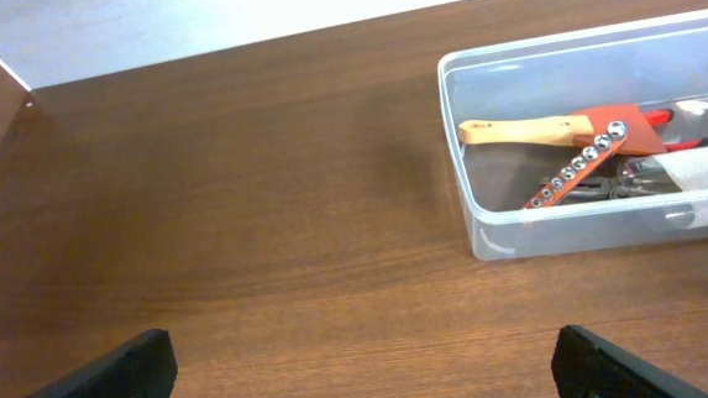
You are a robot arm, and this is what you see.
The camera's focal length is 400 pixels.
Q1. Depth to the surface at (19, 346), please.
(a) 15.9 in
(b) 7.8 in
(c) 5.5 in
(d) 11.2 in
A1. a

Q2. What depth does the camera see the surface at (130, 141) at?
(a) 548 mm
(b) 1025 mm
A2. a

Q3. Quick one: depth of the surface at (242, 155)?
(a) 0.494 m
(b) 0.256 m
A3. a

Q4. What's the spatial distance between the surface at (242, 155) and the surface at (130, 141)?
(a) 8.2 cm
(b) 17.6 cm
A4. b

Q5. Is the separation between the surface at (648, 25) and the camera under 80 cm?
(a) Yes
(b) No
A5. a

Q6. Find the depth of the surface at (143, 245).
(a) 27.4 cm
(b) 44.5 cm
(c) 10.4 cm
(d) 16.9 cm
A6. b

